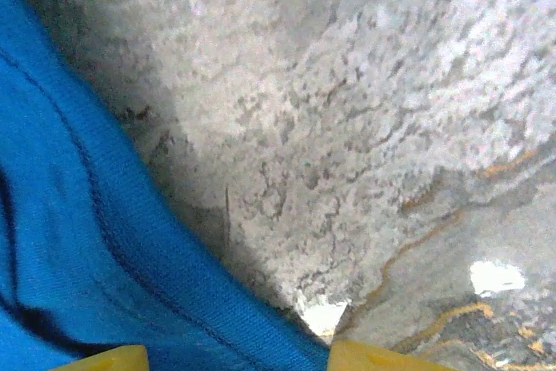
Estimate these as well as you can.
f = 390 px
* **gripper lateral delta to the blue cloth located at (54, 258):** 4.6cm to the left
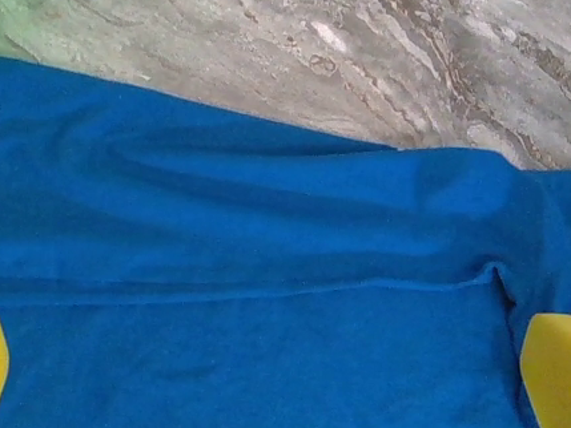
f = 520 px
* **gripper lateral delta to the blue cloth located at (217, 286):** 2.6cm to the left
